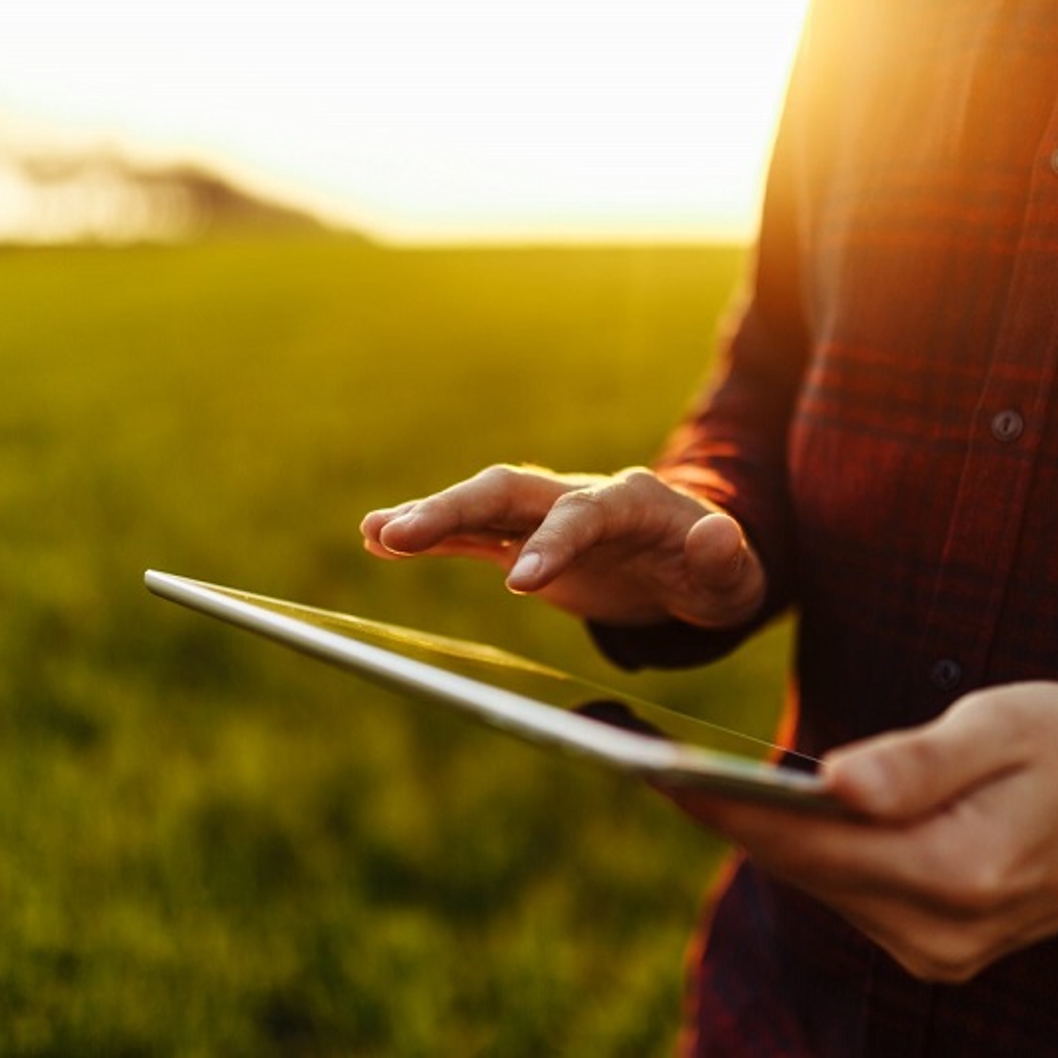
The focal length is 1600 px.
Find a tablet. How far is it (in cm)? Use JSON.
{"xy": [521, 695], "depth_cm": 48.1}
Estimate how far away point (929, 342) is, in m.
0.698
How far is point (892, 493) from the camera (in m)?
0.708
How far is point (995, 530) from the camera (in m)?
0.652
